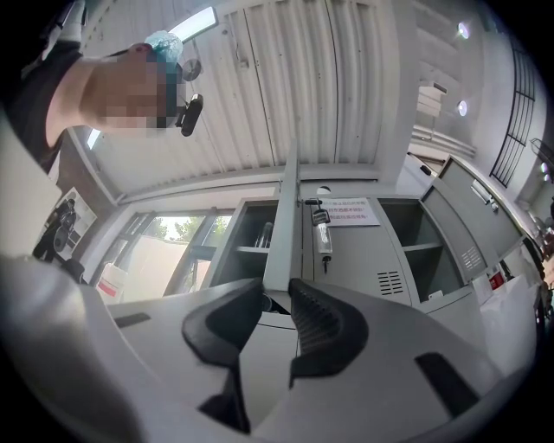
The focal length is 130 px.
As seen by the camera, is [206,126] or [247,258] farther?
[206,126]

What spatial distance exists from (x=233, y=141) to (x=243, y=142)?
12.7 centimetres

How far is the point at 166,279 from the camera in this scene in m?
1.167

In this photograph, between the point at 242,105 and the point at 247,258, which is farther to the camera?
the point at 242,105

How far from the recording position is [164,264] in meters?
1.307

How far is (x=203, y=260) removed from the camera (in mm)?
1318

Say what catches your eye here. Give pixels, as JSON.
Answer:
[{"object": "small padlock", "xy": [323, 235]}]

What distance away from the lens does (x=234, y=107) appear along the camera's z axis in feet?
3.544

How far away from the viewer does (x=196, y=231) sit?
4.812 feet

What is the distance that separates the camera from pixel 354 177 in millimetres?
1278

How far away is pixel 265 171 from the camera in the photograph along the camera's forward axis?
1.471m

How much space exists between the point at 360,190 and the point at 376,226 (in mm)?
1022

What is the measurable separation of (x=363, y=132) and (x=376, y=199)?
3.743ft

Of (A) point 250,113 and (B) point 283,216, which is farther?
(A) point 250,113

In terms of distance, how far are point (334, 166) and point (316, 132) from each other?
418 millimetres

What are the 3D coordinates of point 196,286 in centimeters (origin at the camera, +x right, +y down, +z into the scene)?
(-84.5, 71.8, 116.2)

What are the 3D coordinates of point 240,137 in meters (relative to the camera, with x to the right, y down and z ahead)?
(-0.409, -0.923, 1.314)

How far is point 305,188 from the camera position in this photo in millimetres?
1367
